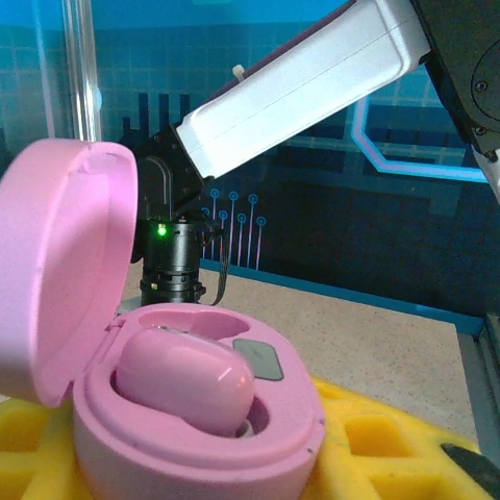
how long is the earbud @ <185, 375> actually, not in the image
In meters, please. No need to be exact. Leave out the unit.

0.02

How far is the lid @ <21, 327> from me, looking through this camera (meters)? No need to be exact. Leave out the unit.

0.06

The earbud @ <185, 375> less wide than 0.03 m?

Yes.

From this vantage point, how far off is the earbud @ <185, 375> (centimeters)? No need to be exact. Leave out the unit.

6

